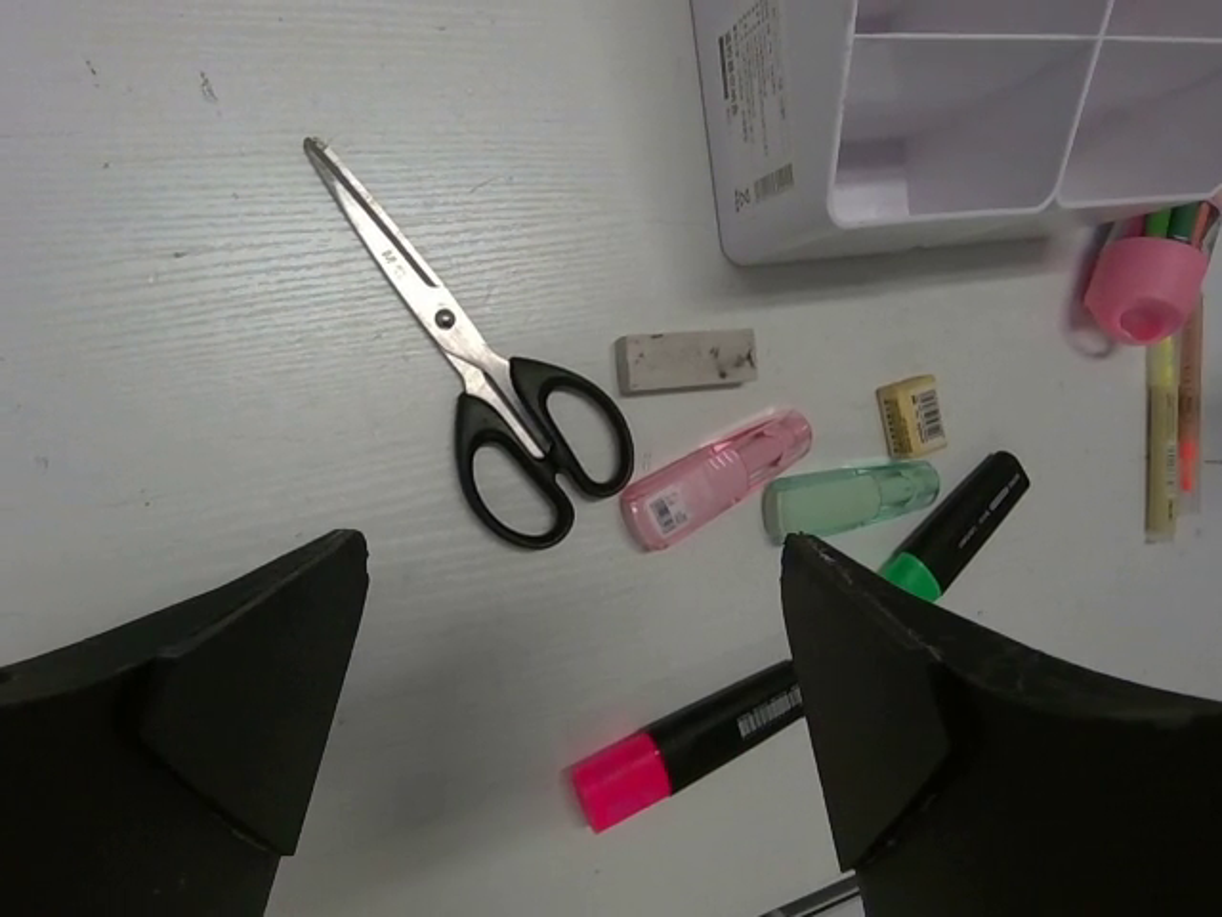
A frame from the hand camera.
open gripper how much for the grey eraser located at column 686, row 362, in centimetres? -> 2.1 centimetres
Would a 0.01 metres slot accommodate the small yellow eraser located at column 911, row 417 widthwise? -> no
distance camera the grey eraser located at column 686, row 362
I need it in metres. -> 0.281 metres
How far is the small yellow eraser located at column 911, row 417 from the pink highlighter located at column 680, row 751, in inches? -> 6.6 inches
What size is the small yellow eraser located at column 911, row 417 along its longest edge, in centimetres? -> 3.4 centimetres
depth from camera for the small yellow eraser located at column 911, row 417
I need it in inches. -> 12.5 inches
